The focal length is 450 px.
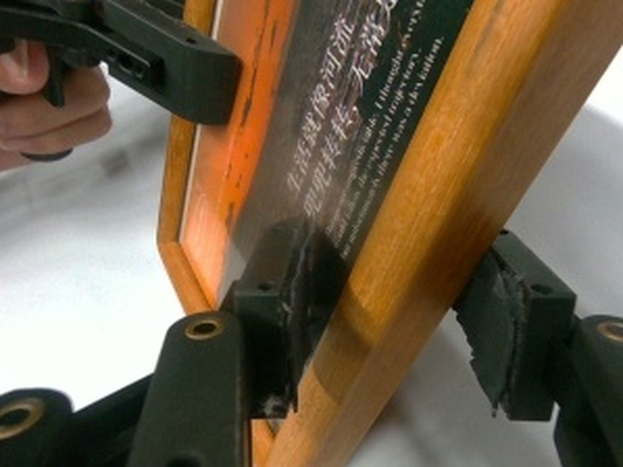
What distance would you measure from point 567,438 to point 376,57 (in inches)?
2.71

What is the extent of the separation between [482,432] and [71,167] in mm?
267

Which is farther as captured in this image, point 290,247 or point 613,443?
point 290,247

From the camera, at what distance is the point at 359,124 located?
83 millimetres

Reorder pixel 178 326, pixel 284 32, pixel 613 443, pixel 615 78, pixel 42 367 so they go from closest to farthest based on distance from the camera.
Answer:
pixel 613 443 → pixel 178 326 → pixel 284 32 → pixel 615 78 → pixel 42 367

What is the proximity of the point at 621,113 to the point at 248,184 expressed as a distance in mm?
150

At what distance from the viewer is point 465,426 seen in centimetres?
13.7

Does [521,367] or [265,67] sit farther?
[265,67]

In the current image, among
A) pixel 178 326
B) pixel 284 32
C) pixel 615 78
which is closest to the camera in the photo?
pixel 178 326

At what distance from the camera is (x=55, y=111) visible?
206mm

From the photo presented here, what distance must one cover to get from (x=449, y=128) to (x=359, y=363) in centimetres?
4.7

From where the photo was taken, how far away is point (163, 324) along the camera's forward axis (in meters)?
0.196

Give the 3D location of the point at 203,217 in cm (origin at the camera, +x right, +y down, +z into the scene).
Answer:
(-4.3, -0.6, 18.4)

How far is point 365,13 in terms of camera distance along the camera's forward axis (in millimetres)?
79

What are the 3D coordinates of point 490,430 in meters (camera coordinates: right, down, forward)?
(0.055, 0.060, 0.134)

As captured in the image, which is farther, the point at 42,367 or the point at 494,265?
the point at 42,367

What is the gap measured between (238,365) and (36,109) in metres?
0.191

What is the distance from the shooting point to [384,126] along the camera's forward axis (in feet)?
0.254

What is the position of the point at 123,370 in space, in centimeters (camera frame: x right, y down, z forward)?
(-7.7, 5.7, 19.2)

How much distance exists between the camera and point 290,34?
9.9cm

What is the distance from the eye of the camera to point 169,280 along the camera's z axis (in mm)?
204

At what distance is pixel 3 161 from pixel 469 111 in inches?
9.88

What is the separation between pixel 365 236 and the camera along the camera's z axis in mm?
83
